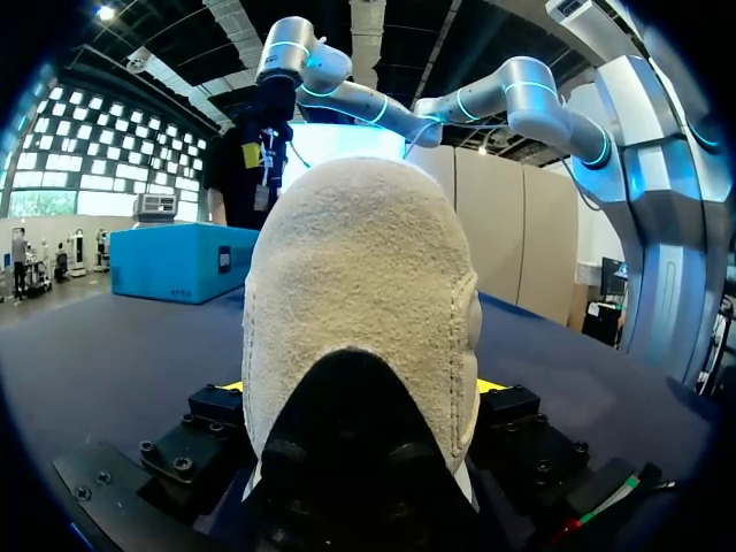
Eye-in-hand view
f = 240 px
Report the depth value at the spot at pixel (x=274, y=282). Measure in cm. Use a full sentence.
The distance between the lens and the spot at pixel (x=274, y=282) is 6.4 cm.
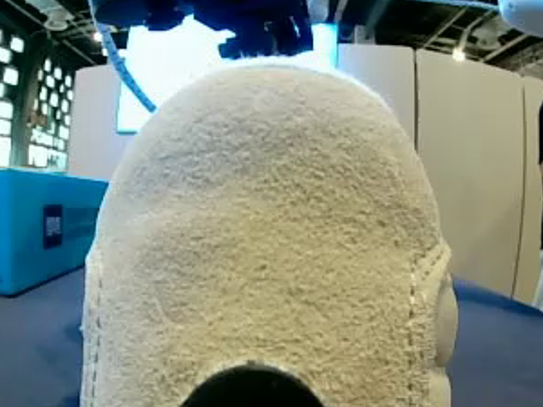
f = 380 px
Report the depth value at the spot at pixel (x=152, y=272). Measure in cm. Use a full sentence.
The distance between the lens and the spot at pixel (x=152, y=272) is 5.8 cm.
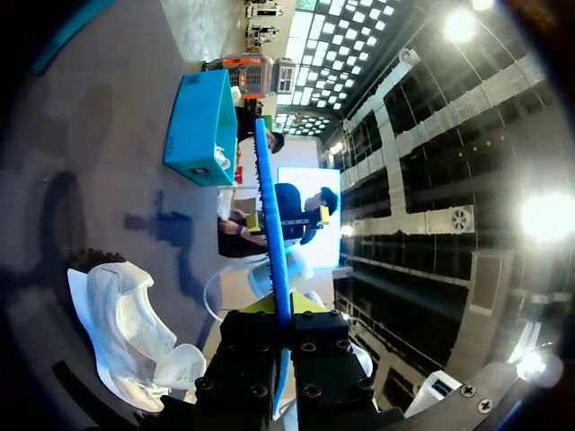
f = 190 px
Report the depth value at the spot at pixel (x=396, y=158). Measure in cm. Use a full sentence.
The distance between the lens and the spot at pixel (x=396, y=158) is 425.1 cm.
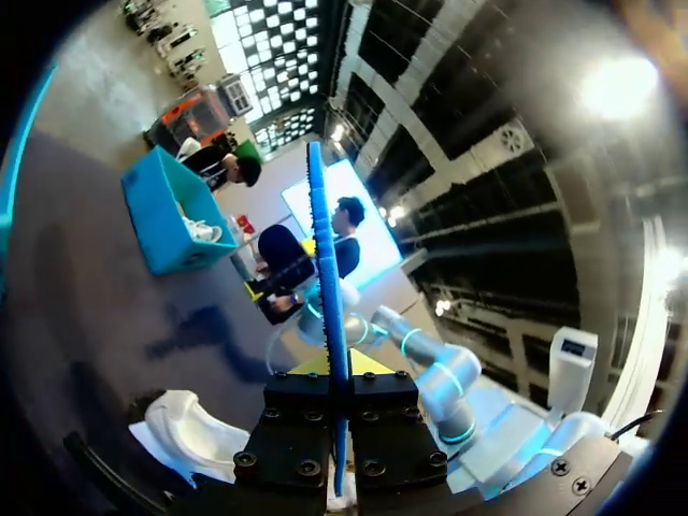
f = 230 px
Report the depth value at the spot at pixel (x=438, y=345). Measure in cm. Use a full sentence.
The distance between the lens and the spot at pixel (x=438, y=345) is 57.1 cm.
